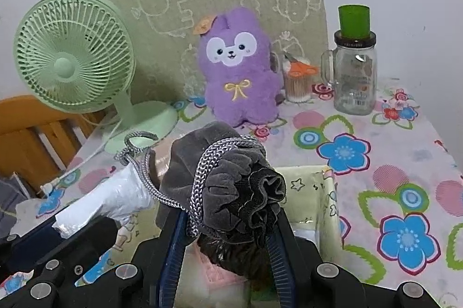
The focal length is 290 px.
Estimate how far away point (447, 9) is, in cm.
43.0
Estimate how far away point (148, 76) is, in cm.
63.8
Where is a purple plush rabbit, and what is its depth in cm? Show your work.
Location: (242, 88)
Edge pixels: (203, 74), (269, 62)
Size in pixels = √((269 - 203)² + (74 - 62)²) = 67 px
Real size ≈ 12.0 cm
Distance = focal length · real size / size in pixels = 290 · 12.0 / 67 = 51.9 cm
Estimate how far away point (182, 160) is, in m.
0.13
